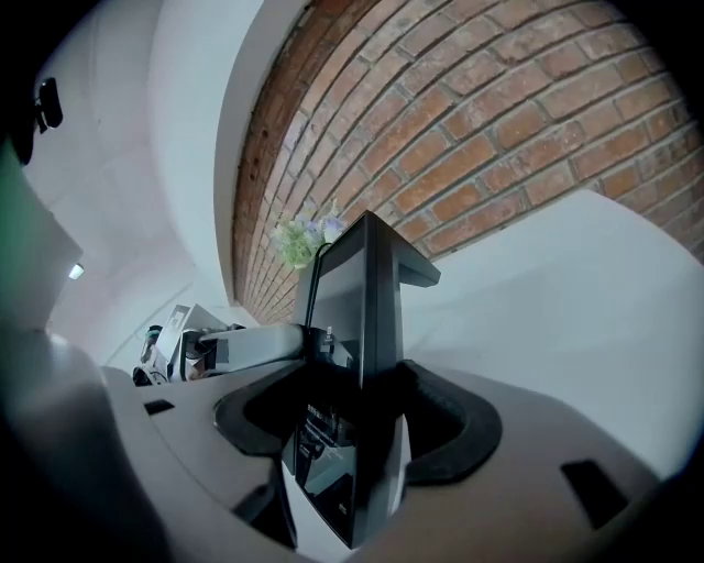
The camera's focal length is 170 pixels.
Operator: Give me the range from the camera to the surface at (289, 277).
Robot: 86.1 cm
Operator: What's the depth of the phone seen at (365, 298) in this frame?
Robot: 9.8 cm
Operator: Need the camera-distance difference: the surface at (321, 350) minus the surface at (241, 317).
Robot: -223.9 cm
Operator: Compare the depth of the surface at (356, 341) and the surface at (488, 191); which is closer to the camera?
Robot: The surface at (356, 341)
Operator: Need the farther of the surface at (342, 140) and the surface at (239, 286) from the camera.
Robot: The surface at (239, 286)
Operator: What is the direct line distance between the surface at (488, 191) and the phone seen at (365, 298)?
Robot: 34.8 cm
